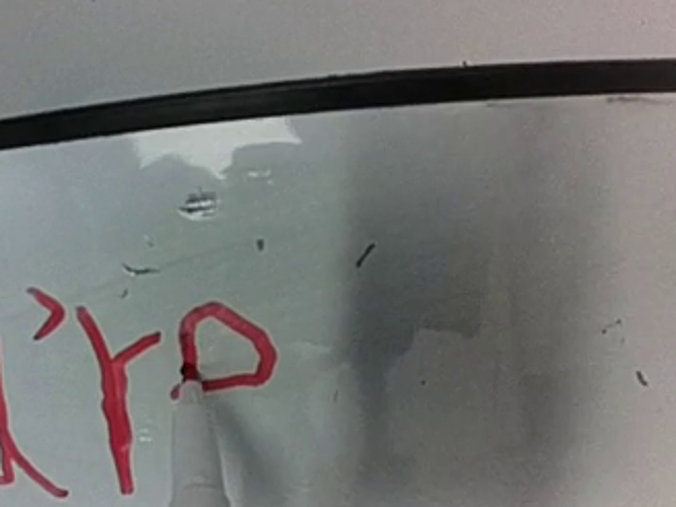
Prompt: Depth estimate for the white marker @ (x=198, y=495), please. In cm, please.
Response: 10.6 cm

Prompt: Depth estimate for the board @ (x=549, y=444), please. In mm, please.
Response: 141 mm

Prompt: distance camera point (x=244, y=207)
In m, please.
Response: 0.125 m

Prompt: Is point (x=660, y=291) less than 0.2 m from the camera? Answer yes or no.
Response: yes

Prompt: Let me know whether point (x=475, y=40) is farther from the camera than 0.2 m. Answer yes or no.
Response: yes

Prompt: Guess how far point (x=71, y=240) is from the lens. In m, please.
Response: 0.130 m

